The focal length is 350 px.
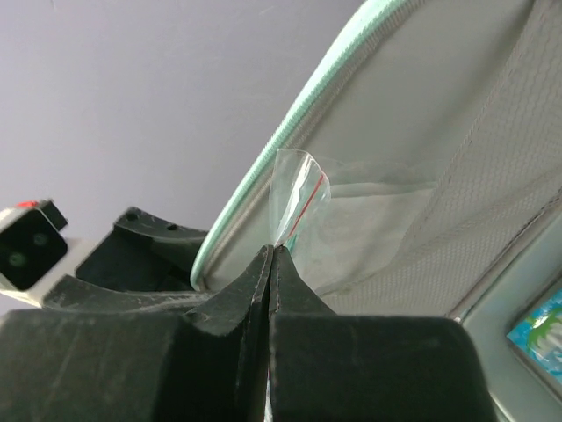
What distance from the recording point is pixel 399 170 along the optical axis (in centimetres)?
15.4

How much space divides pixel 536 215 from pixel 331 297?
15.1cm

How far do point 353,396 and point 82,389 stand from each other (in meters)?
0.023

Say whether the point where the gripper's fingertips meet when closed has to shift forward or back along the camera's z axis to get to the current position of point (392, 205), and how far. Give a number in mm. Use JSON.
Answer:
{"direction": "forward", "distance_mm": 21}

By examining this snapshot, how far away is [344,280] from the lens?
0.677ft

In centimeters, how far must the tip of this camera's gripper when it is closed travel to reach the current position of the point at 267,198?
2.4

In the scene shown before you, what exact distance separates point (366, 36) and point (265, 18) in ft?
1.736

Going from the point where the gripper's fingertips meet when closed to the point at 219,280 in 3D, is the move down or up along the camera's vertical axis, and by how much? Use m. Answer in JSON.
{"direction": "down", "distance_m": 0.024}

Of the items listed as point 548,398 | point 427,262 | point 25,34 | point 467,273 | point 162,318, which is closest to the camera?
point 162,318

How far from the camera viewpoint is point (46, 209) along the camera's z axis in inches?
8.90

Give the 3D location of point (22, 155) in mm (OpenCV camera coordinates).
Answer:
(-401, -82, 516)

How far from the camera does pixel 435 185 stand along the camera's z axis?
16.9 centimetres

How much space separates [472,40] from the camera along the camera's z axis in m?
0.111

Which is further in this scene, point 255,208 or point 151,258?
point 151,258

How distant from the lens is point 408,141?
5.59 inches

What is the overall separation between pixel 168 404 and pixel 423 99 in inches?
5.03

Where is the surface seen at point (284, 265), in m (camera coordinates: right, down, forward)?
(-0.001, 0.019, 0.114)

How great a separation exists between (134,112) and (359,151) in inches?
19.92

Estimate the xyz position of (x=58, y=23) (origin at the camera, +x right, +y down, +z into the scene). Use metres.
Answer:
(-0.310, -0.251, 0.461)

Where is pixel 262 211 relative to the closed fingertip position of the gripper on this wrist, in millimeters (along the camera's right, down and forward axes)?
(-5, -18, 1)

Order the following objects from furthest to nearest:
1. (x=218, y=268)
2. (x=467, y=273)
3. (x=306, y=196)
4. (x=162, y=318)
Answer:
(x=467, y=273) > (x=218, y=268) > (x=306, y=196) > (x=162, y=318)

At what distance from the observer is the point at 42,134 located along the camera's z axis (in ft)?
1.679

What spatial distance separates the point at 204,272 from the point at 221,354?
157 millimetres

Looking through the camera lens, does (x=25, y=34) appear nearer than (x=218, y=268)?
No

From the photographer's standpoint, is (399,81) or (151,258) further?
(151,258)

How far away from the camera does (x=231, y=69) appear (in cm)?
56.9

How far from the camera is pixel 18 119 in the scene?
19.43 inches
